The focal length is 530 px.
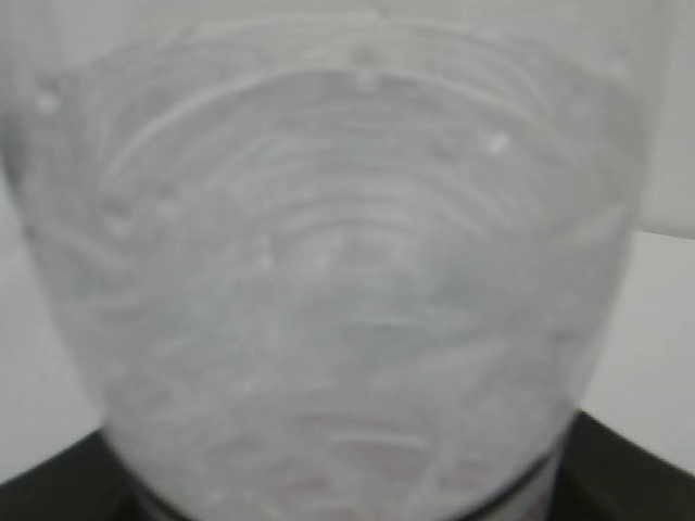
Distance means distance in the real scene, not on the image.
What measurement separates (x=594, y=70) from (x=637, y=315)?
0.599 ft

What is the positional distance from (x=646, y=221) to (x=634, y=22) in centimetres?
16.6

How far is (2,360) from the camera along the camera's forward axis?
328 millimetres

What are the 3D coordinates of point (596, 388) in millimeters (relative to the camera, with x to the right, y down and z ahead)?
(143, 85, 312)

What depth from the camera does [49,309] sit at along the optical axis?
369 mm

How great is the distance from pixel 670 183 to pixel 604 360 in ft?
0.597

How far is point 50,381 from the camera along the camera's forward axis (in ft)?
1.030

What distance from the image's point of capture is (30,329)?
1.153 ft

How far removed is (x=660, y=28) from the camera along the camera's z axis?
1.207ft

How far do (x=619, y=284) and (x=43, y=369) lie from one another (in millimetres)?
390

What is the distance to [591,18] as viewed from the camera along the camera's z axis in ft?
1.252

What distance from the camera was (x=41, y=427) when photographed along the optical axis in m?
0.287

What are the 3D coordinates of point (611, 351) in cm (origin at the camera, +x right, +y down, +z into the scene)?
(16.4, 6.9, 33.6)

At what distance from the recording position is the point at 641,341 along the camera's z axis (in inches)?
13.52

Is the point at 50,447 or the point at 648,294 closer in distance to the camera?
the point at 50,447

